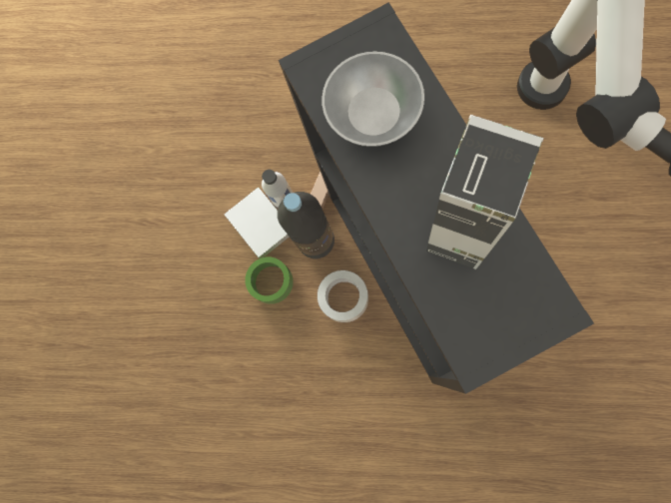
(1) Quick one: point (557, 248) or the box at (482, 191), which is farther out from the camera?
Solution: point (557, 248)
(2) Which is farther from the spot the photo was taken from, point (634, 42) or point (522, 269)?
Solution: point (634, 42)
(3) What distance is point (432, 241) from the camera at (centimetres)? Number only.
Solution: 61.0
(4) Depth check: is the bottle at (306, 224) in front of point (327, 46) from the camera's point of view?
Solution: No
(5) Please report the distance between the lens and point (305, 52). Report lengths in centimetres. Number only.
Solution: 74.4
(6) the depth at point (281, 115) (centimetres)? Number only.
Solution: 138.8
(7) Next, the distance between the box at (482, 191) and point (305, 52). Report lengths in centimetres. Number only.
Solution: 39.9
